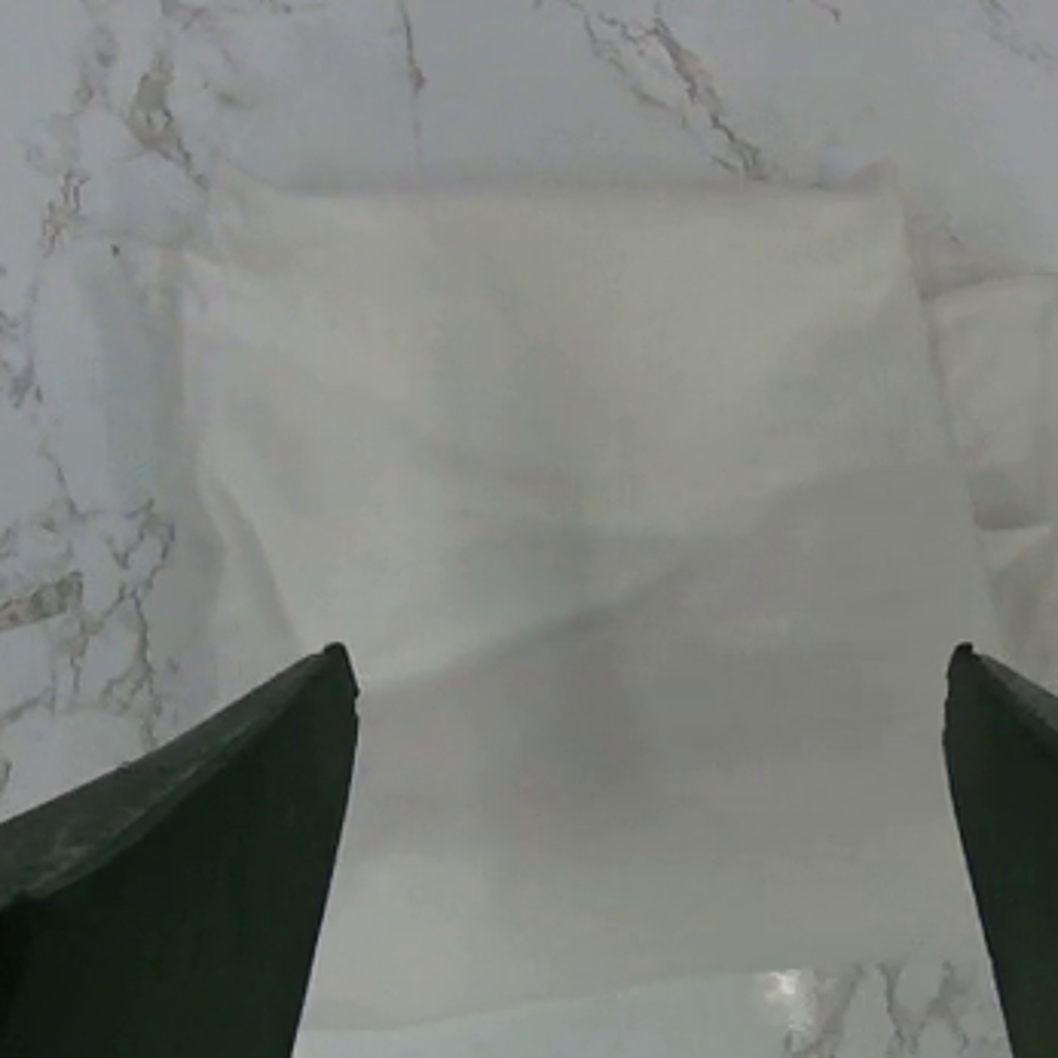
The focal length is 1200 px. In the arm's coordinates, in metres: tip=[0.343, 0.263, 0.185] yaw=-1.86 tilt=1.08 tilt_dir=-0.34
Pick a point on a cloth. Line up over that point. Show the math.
Cloth: pixel (594, 457)
Spot straight below the gripper: (593, 728)
Offset right in the image ≈ 0.000 m
Offset up in the image ≈ 0.068 m
Image right, in the arm's axes = (cos(yaw), sin(yaw)) = (cos(-1.86), sin(-1.86)) = (-0.285, -0.958)
Image up, in the arm's axes = (-sin(yaw), cos(yaw)) = (0.958, -0.285)
Move = offset right × image right + offset up × image up = 0.000 × (-0.285, -0.958) + 0.068 × (0.958, -0.285) = (0.065, -0.019) m
Target = tip + move = (0.343, 0.263) + (0.065, -0.019) = (0.408, 0.244) m
Distance to move = √(0.065² + (-0.019)²) = 0.068 m
Already lined up (within 0.02 m)? 0.068 ≥ 0.02, so no
